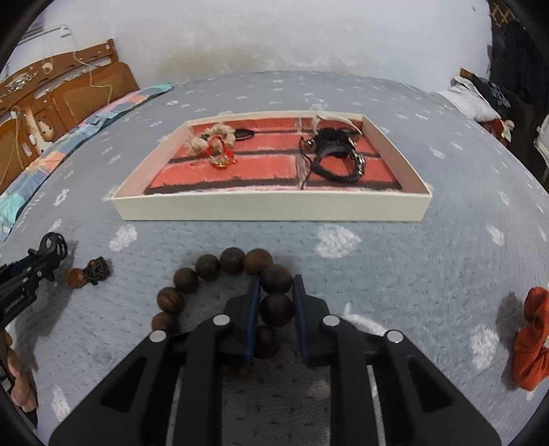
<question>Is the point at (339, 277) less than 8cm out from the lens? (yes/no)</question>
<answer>no</answer>
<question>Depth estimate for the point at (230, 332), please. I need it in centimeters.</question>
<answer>7.1cm</answer>
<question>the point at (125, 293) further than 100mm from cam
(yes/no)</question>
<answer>yes</answer>
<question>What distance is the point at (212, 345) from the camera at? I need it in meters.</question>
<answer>0.060m</answer>
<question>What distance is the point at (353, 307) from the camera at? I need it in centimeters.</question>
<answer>12.5cm</answer>
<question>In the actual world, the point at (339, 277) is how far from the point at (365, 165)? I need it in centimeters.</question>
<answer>17.3cm</answer>
